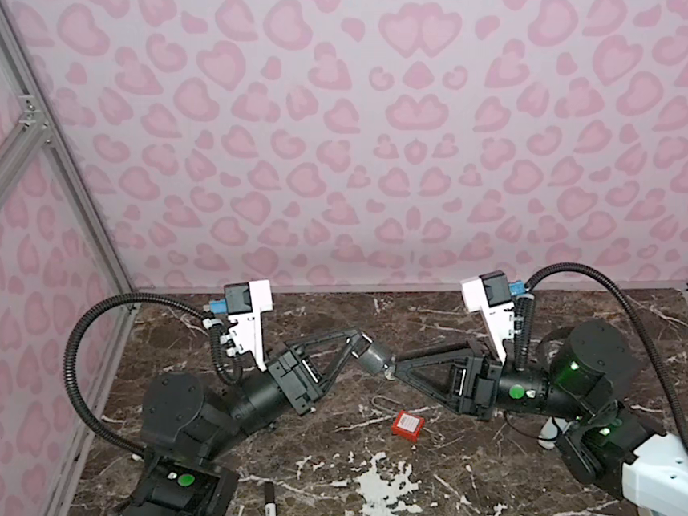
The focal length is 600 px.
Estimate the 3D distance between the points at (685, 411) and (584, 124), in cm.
52.0
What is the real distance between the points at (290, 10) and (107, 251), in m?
0.58
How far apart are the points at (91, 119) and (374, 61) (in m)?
0.47
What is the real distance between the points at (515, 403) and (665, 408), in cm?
55.8
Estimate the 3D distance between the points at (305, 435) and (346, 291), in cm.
34.3
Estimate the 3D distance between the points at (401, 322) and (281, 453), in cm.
35.2
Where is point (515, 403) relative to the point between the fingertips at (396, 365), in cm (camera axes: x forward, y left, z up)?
-1.9, -12.2, -3.8
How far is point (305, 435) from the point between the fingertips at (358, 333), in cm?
42.2
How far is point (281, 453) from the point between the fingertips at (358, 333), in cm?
43.0
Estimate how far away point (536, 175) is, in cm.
107.6
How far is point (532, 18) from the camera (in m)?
0.88
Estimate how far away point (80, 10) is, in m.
0.86
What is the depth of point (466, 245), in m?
1.20
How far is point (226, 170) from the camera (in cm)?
106.0
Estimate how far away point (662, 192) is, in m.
1.10
